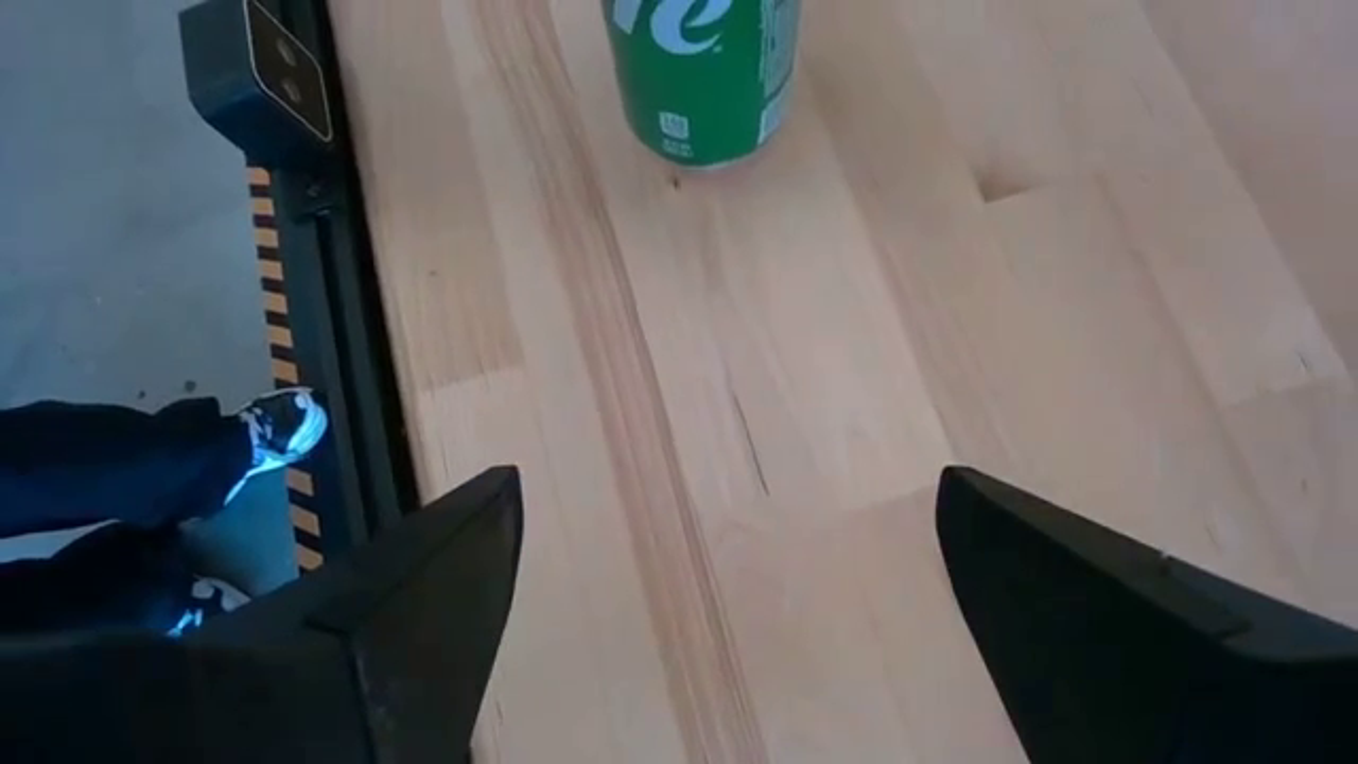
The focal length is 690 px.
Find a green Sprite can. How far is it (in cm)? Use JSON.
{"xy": [705, 51], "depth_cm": 21.4}
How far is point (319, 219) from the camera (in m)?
0.283
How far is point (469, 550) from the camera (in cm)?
7.4
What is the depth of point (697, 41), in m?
0.210
